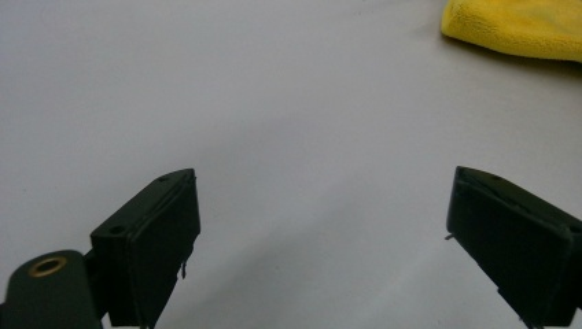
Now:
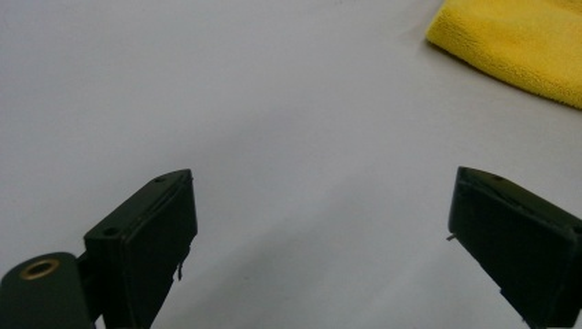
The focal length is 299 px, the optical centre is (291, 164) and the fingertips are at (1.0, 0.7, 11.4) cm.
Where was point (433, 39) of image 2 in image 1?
[452, 32]
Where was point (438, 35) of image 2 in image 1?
[458, 27]
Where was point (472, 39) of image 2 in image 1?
[492, 24]
